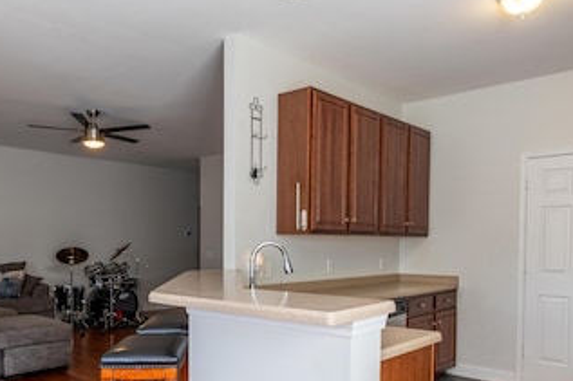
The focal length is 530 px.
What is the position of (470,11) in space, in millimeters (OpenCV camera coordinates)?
(1019, -973, 3160)

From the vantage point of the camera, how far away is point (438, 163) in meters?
4.96

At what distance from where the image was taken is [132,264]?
858 cm

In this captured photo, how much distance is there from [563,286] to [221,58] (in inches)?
124

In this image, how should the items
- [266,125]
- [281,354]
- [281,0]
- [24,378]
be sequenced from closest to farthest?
[281,354] → [281,0] → [266,125] → [24,378]

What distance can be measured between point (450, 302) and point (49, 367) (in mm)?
3635

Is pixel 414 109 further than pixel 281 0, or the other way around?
pixel 414 109

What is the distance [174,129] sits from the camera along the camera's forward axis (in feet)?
20.4

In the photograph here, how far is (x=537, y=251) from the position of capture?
14.2ft

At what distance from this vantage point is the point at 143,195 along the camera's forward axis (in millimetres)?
8824

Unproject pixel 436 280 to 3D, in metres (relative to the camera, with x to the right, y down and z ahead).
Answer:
(1.36, 0.84, 4.80)

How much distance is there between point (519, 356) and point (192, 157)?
549 cm

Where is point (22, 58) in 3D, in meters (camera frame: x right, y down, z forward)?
(-1.88, -0.92, 3.84)

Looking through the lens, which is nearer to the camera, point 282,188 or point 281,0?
point 281,0

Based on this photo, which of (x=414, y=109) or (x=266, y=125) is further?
(x=414, y=109)

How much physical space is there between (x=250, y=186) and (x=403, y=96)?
211cm

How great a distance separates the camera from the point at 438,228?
16.1 ft

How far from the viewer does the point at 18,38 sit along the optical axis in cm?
348

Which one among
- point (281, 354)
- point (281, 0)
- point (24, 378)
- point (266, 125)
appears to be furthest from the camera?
point (24, 378)

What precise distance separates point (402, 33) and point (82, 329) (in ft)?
18.5

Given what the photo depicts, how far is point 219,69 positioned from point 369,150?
1288mm

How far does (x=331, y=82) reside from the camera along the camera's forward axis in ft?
13.9

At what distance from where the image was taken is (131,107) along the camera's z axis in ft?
17.2
